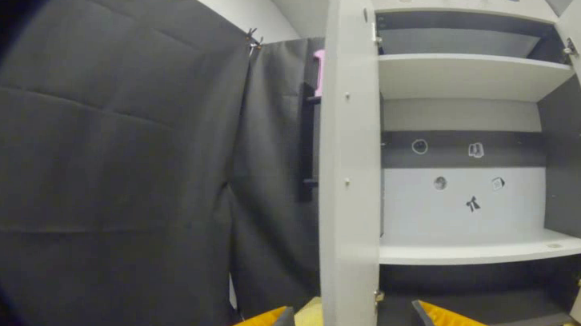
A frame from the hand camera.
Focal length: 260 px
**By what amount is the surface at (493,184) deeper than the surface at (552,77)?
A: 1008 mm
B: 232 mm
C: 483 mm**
B

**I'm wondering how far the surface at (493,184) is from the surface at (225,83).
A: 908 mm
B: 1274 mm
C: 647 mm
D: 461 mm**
B

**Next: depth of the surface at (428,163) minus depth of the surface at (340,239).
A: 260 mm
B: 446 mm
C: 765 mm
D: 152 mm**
B

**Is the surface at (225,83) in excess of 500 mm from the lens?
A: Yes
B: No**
A

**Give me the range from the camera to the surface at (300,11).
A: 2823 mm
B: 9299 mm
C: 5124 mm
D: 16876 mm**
A

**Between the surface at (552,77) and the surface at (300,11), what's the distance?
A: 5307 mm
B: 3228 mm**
B

